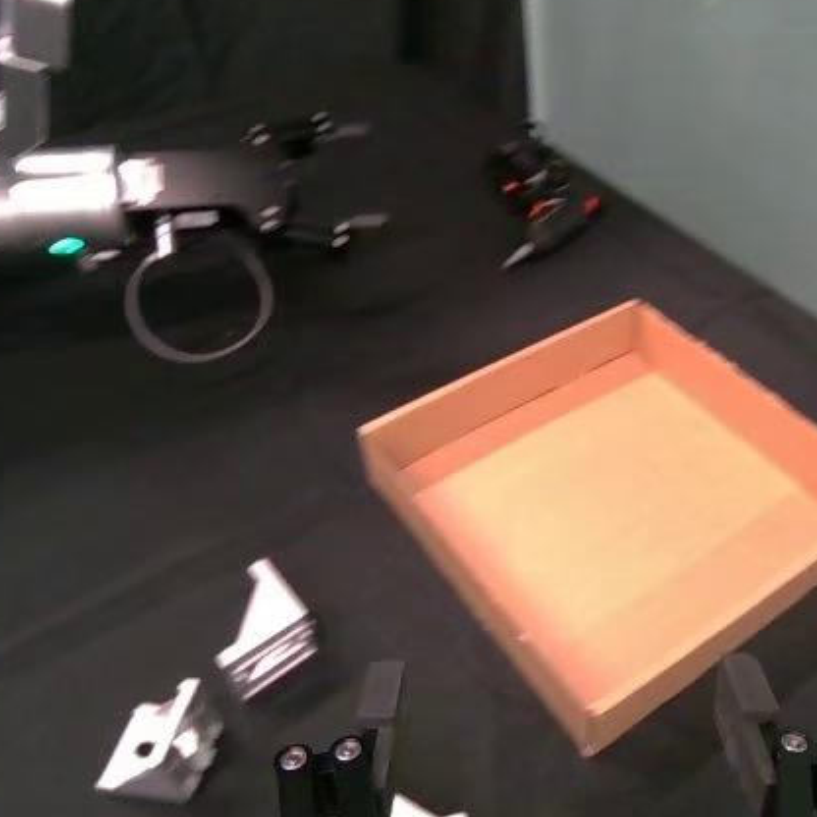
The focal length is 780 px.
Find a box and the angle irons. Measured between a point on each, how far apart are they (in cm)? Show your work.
Box: pixel (743, 627), depth ~ 34.8 cm
Angle irons: pixel (273, 631), depth ~ 33.7 cm
Gap across the image ~ 20.8 cm
Depth gap = 34.8 - 33.7 = 1.1 cm
Total distance = sqrt(gap across the image**2 + depth gap**2) = sqrt(20.8**2 + 1.1**2) = 20.8 cm
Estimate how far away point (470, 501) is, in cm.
43.0
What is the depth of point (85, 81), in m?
0.843
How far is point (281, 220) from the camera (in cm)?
45.4
